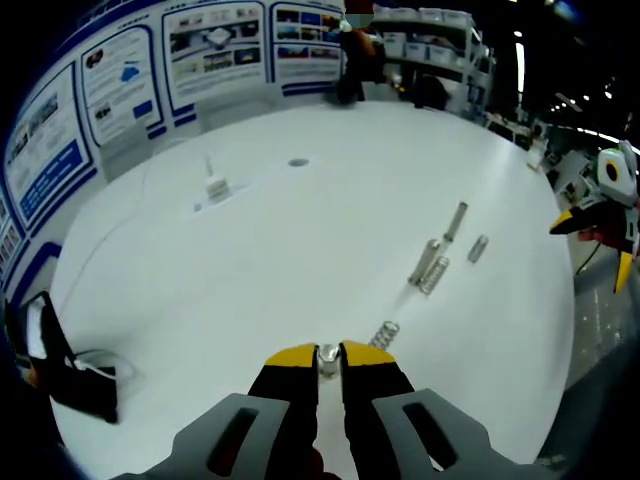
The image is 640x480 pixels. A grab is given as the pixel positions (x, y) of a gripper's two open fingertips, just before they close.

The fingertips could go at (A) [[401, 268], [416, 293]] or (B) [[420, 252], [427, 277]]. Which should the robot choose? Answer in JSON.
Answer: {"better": "B", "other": "misses"}

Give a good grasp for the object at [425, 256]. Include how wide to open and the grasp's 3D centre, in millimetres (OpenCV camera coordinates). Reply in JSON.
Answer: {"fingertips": [[396, 254], [448, 274]], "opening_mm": 57, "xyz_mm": [96, 19, 189]}

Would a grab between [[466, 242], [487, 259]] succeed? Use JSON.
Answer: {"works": true}

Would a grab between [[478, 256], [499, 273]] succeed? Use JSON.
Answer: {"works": false, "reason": "misses"}

